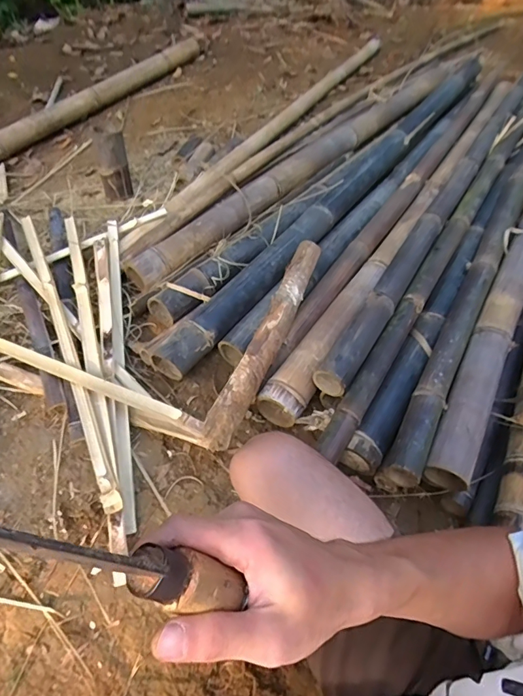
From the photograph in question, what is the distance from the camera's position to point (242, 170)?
1.506 m

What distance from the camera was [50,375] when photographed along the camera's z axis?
3.143ft

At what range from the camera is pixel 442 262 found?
46.18 inches

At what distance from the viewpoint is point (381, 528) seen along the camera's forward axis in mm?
498

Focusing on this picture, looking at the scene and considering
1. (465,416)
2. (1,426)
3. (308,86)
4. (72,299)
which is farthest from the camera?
(308,86)

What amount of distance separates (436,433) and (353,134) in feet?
5.079

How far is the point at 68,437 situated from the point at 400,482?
680 mm

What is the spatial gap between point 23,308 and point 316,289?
2.534 ft

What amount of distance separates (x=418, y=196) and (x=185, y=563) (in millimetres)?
1540

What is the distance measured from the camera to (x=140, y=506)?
2.715ft

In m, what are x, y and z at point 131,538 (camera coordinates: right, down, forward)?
(-0.243, 0.357, 0.794)

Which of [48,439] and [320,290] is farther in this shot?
[320,290]

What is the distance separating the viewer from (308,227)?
1235 millimetres

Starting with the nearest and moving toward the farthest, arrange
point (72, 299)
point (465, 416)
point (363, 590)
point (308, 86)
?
point (363, 590) < point (465, 416) < point (72, 299) < point (308, 86)

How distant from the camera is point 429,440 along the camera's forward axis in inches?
31.59

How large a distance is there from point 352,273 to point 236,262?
1.084 feet

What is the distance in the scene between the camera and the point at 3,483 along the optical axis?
852 mm

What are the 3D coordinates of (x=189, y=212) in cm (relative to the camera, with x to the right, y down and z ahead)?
(-22.7, -43.0, 134.5)

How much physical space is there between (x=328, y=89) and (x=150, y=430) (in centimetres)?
218.0

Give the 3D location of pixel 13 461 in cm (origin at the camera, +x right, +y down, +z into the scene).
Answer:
(-51.3, 23.6, 87.9)

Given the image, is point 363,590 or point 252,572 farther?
point 363,590

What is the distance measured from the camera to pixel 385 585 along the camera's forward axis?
0.914 ft

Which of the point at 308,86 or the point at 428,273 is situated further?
the point at 308,86
